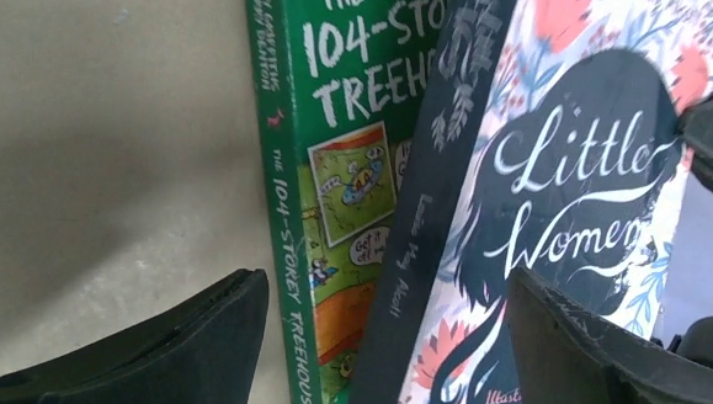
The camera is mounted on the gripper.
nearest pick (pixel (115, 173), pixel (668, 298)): pixel (115, 173)
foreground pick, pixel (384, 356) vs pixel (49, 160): pixel (49, 160)
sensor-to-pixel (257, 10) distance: 18.1 centimetres
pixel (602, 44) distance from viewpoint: 17.0 centimetres
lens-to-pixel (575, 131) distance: 17.7 centimetres
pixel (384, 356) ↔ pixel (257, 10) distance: 12.4 centimetres
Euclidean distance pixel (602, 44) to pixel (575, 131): 3.0 centimetres
